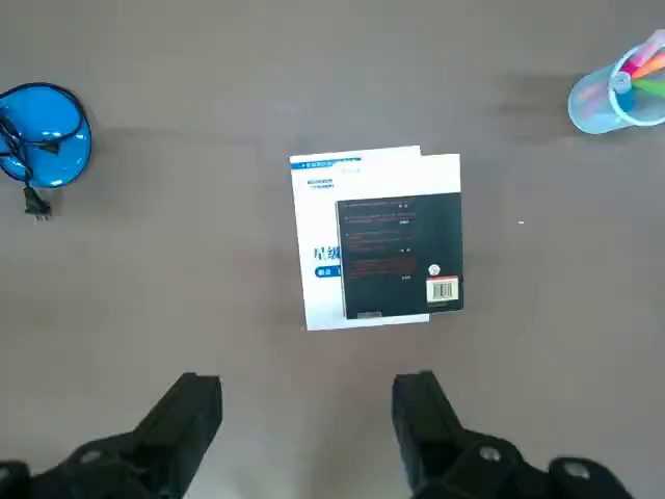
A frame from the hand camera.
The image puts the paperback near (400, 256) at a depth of 53.2 cm.
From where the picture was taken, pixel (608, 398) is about 62.0 cm away.
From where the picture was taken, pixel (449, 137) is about 56.0 cm away.
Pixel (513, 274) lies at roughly 59.0 cm from the camera.
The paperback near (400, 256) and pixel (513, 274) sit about 18.8 cm from each other.
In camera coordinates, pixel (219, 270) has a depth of 59.9 cm.
